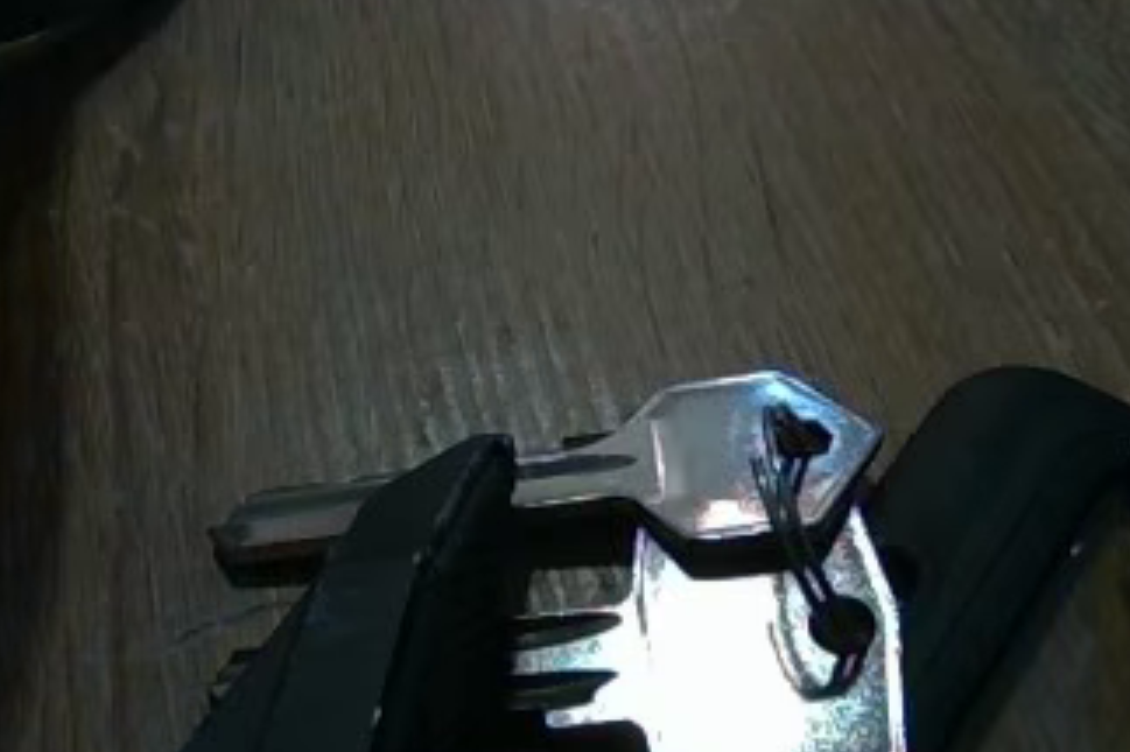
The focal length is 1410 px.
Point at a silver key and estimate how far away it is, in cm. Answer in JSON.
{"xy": [715, 669], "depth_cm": 10.3}
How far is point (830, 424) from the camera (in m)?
0.117
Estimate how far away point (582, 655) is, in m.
0.106
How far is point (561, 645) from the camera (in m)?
0.107
